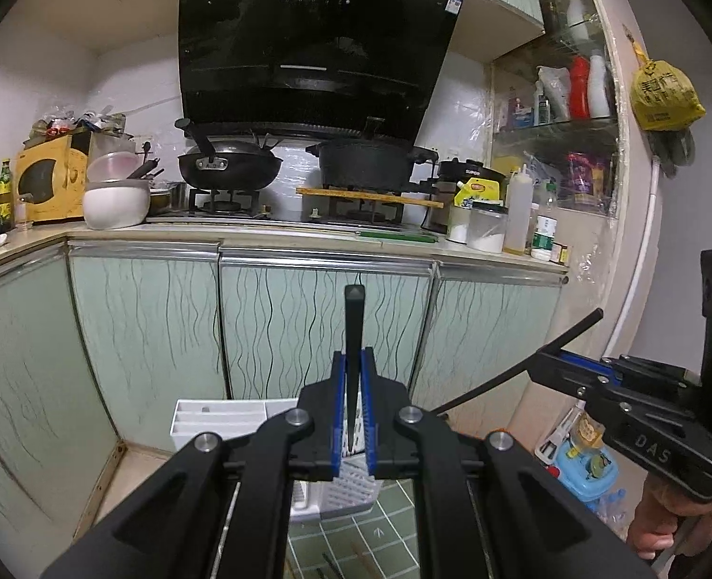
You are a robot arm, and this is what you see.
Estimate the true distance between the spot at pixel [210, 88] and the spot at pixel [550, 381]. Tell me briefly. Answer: distance from the spot at pixel [210, 88] to the spot at pixel [550, 381] is roughly 114.8 cm
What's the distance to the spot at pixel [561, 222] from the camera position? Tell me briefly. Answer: The spot at pixel [561, 222] has a depth from the camera of 68.9 cm.
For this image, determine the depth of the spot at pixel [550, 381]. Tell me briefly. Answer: The z-distance from the camera to the spot at pixel [550, 381] is 13.5 cm.
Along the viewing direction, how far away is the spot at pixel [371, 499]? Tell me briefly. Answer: The camera is separated from the spot at pixel [371, 499] by 31.9 cm.
